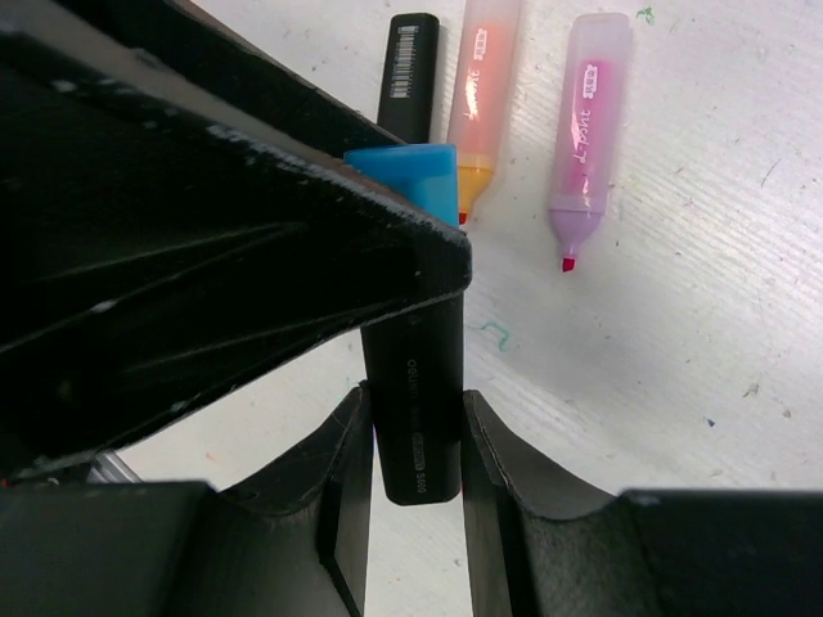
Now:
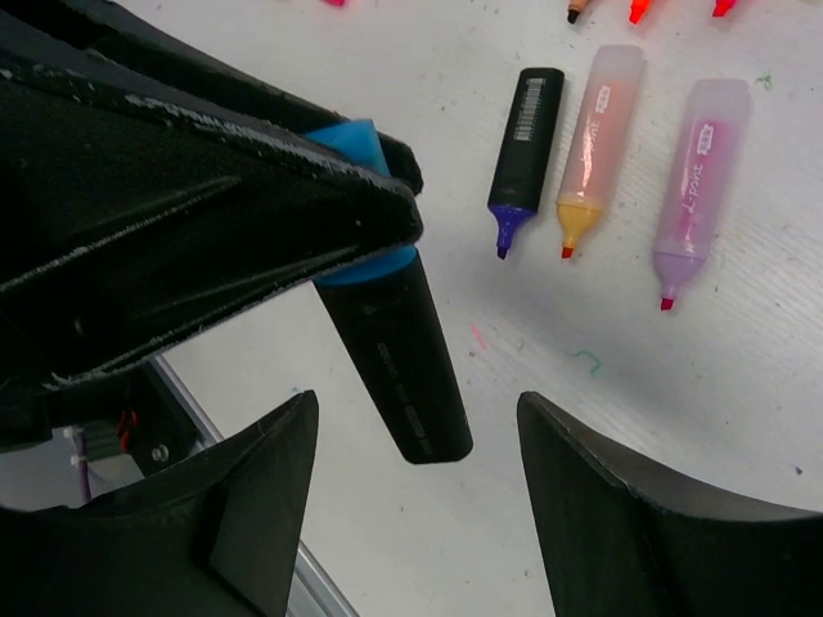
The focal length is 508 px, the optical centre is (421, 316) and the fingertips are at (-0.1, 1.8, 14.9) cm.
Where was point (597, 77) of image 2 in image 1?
[472, 20]
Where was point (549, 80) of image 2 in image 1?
[422, 27]
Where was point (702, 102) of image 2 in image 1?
[584, 40]
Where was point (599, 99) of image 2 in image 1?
[477, 45]
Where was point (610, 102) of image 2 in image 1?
[488, 47]
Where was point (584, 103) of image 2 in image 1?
[462, 50]
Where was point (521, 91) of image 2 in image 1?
[393, 42]
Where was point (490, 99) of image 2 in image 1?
[362, 54]
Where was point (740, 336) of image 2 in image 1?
[644, 290]
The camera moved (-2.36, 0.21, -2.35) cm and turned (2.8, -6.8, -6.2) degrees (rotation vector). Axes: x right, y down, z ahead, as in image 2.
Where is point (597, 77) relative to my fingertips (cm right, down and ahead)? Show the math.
Match in image 1: (472, 20)
Lens distortion: small
With the camera's turn undone = (472, 20) rotated by (-2.8, 6.8, 6.2) degrees = (562, 56)
Parallax in x = 562 - 597 = -35 px
Pixels from centre = 562 - 421 = 141 px
Depth = (focal length × move right - pixels from centre × move ahead) / parallax = (508 × (-2.36) - 141 × (-2.35)) / (-35) = (-1198.88 - (-331.35)) / (-35) = -867.53 / (-35) = 24.8 cm
Right of the camera ≈ 8.7 cm
Down from the camera ≈ -11.8 cm
From the fingertips = (right, down, depth) - fingertips = (8.7, -11.8, 24.8) - (-0.1, 1.8, 14.9) = (8.8, -13.6, 9.9) cm
Would the fingertips close on that exact spot? no
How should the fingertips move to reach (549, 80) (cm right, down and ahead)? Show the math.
Match in image 1: (422, 27)
Lens distortion: small
With the camera's turn undone = (422, 27) rotated by (-2.8, 6.8, 6.2) degrees = (511, 61)
Parallax in x = 511 - 549 = -38 px
Pixels from centre = 511 - 421 = 90 px
Depth = (focal length × move right - pixels from centre × move ahead) / parallax = (508 × (-2.36) - 90 × (-2.35)) / (-38) = (-1198.88 - (-211.5)) / (-38) = -987.38 / (-38) = 26.0 cm
Right of the camera = (x - centre x) × depth / focal length = (549 - 421) × 26.0 / 508 = 6.6 cm
Down from the camera = (y - centre y) × depth / focal length = (80 - 316) × 26.0 / 508 = -12.1 cm
From the fingertips = (right, down, depth) - fingertips = (6.6, -12.1, 26.0) - (-0.1, 1.8, 14.9) = (6.7, -13.9, 11.1) cm
Would the fingertips close on that exact spot? no
